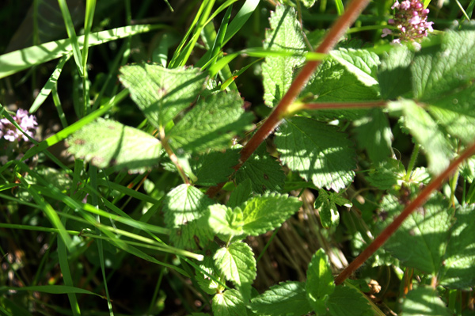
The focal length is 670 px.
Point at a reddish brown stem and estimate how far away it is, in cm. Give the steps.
Position in the image: (343, 105)
Edges: (299, 107), (386, 104)
Apparent size = √((386 - 299)² + (107 - 104)²) = 87 px
True size ≈ 2.7 cm
Distance from the camera = focal length × true size / apparent size = 670 × 2.7 / 87 = 20.8 cm
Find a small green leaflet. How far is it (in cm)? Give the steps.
Position in the image: (280, 42)
Edges: (273, 106), (289, 6)
Apparent size = √((289 - 273)² + (106 - 6)²) = 101 px
True size ≈ 3.6 cm
Distance from the camera = focal length × true size / apparent size = 670 × 3.6 / 101 = 23.9 cm
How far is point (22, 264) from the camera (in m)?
0.312
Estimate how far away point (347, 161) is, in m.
0.236
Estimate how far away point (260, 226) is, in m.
0.221
